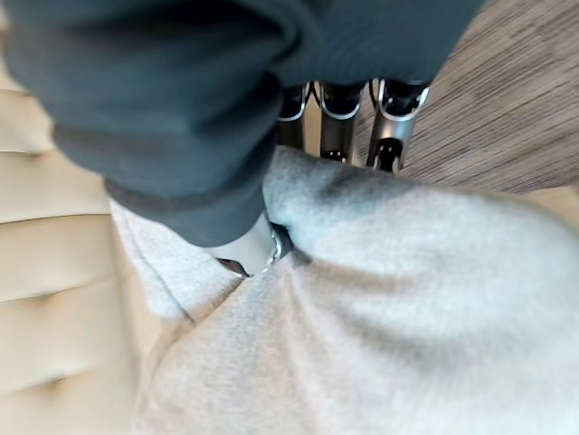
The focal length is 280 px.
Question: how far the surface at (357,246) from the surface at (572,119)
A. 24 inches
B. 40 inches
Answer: A

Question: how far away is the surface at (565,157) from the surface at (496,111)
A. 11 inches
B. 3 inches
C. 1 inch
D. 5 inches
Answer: D

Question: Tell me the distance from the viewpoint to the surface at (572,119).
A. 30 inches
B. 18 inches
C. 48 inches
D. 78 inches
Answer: B

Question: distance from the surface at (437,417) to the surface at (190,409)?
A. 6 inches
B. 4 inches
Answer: B

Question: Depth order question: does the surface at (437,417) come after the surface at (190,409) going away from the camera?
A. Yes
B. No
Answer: B

